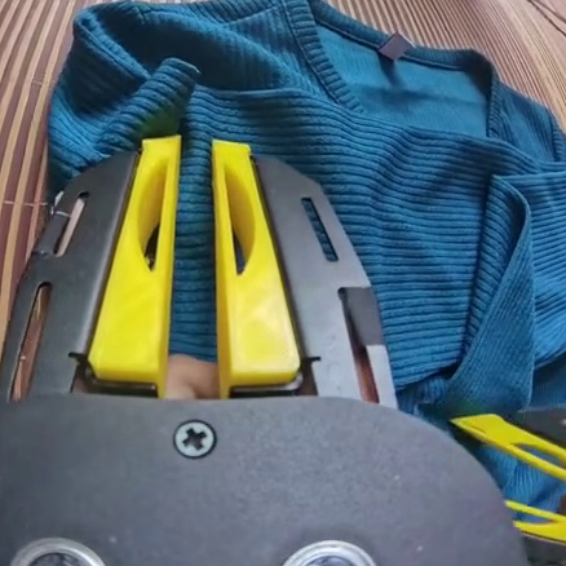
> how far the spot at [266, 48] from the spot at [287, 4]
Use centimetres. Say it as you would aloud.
Four centimetres
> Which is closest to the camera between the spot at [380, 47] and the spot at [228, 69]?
The spot at [228, 69]
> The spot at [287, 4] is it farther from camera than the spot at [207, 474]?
Yes
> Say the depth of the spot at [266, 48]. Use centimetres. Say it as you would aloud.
Twenty centimetres
